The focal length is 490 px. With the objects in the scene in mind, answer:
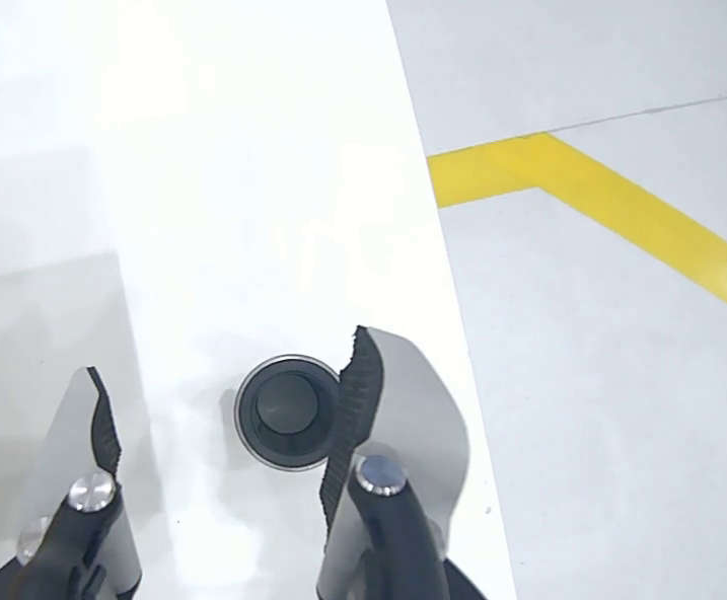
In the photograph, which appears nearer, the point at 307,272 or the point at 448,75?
the point at 307,272

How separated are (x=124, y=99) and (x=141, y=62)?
0.03m

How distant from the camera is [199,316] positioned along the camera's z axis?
271mm

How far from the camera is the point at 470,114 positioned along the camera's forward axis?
991mm

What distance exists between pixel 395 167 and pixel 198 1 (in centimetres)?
16.0

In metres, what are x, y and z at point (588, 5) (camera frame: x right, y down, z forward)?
(0.423, -0.559, 1.067)

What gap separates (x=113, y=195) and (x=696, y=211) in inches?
41.64

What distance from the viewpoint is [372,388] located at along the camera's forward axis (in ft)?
0.33

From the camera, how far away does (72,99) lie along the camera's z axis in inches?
10.99

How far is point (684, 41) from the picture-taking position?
1082 millimetres

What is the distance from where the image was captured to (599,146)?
3.319 feet

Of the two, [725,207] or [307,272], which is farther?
[725,207]

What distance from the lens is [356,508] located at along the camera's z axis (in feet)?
0.25

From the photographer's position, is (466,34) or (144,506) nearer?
(144,506)

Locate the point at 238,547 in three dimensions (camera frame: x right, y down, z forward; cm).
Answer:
(-7.0, 14.2, 25.5)

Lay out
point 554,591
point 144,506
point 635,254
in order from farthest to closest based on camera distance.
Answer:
point 635,254
point 554,591
point 144,506

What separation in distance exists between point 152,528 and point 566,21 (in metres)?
1.15

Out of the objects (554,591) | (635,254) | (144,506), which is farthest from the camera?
(635,254)

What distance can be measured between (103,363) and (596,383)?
0.88 meters

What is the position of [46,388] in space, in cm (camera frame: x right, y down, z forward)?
(-18.7, 5.0, 25.0)

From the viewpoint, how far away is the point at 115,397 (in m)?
0.26

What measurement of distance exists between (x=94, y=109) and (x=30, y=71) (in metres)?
0.05

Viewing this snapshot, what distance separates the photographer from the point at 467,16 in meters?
1.03
